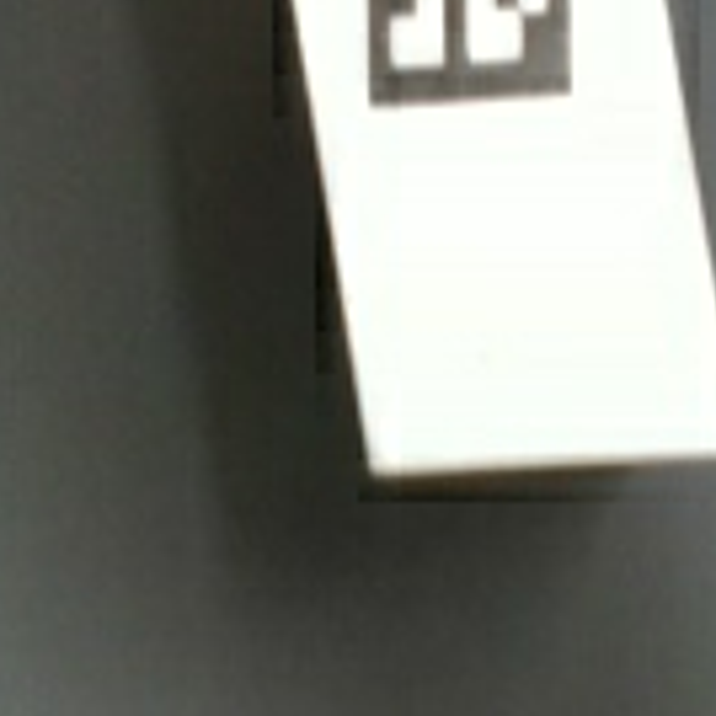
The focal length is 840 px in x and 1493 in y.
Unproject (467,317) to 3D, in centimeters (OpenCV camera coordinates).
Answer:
(1.1, -0.2, 8.3)

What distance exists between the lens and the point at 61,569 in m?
0.118

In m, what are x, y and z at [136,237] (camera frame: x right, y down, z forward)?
(-0.031, -0.009, 0.120)

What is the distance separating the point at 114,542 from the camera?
0.118m

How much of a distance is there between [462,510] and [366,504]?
0.52 inches

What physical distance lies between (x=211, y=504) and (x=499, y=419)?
5.0cm

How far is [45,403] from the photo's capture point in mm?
119

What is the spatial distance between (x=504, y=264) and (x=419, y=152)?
0.011 m

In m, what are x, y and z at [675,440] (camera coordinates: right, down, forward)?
(0.031, 0.005, 0.081)

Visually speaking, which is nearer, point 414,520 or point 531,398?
point 531,398

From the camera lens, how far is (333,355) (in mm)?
117

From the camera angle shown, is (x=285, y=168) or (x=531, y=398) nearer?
(x=531, y=398)

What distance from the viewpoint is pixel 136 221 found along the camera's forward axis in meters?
0.120

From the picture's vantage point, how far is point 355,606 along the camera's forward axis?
0.116 m

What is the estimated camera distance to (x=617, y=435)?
0.081m

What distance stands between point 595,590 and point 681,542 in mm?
12

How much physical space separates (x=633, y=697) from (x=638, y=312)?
1.70 inches

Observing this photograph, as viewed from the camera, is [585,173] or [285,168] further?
[285,168]

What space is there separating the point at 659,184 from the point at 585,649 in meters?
0.045

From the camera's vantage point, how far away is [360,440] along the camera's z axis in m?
0.116

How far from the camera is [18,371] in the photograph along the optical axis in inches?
4.72
